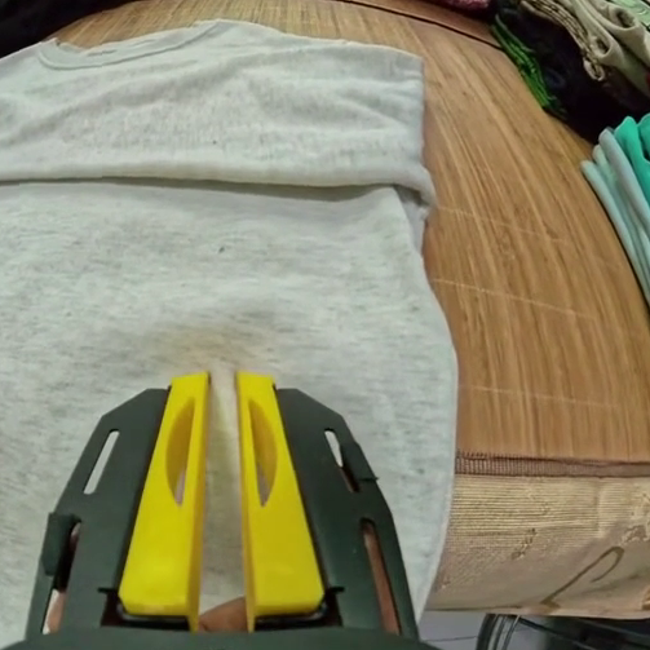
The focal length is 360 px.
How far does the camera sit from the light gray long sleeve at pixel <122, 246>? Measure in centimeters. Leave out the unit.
20.6
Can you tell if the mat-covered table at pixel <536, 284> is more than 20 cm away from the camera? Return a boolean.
True
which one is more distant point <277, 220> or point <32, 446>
point <277, 220>
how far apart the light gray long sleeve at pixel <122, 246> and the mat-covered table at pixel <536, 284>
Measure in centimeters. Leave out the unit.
30.0
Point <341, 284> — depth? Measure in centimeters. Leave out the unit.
21.0
